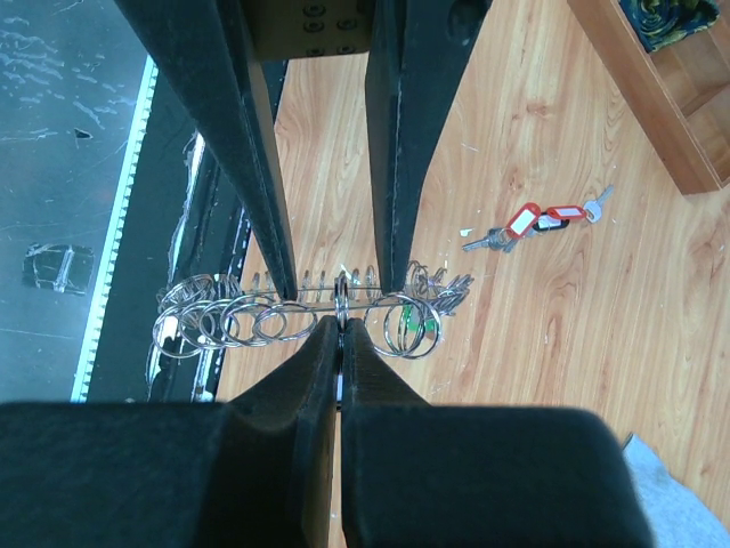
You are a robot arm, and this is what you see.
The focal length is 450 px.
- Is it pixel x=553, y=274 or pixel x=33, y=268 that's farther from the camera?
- pixel x=553, y=274
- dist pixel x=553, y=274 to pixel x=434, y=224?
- 158 millimeters
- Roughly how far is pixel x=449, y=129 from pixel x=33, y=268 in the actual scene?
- 441 millimeters
